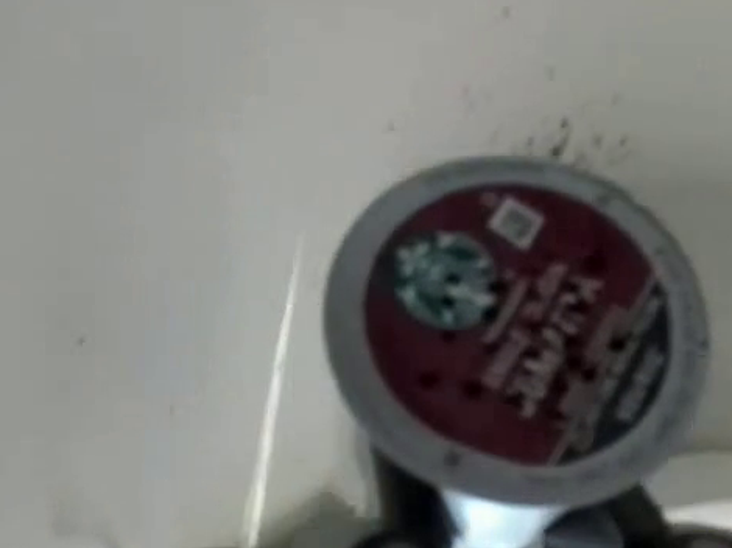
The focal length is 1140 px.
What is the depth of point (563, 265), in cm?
13.9
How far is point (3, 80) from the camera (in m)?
0.269
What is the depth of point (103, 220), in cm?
29.0
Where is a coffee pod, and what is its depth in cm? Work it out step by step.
Position in the image: (519, 315)
Endpoints: (326, 303), (707, 362)
Size in pixels = √((707 - 326)² + (362 - 303)²) = 386 px
True size ≈ 4.6 cm
Depth = focal length · true size / size in pixels = 1140 · 4.6 / 386 = 13.6 cm
